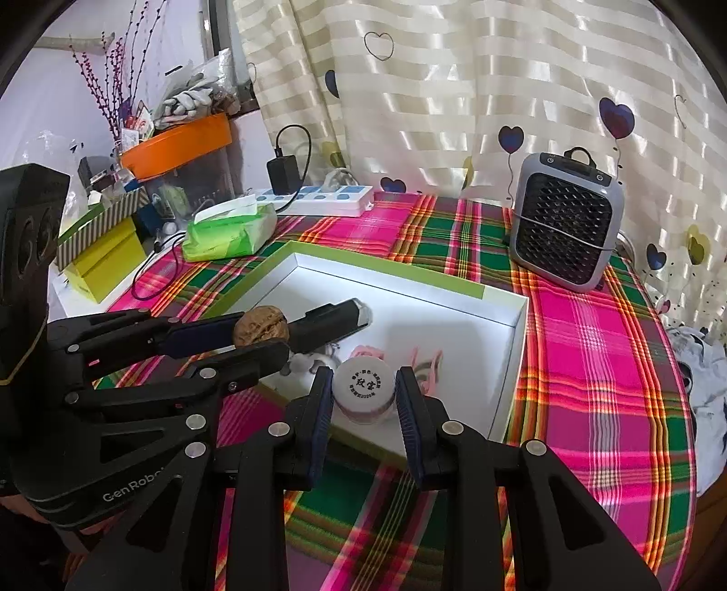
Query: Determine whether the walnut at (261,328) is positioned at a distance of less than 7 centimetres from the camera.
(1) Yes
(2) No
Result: (2)
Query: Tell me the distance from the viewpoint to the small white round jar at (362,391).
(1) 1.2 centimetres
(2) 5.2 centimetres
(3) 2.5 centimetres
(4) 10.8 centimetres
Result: (4)
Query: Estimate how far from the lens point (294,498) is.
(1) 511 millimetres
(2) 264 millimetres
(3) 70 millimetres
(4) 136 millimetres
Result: (4)
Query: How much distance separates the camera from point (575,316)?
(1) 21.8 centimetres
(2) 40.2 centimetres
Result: (1)
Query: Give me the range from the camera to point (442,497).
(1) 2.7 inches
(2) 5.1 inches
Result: (2)
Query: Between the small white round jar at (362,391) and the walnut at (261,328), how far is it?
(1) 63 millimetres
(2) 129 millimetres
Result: (1)
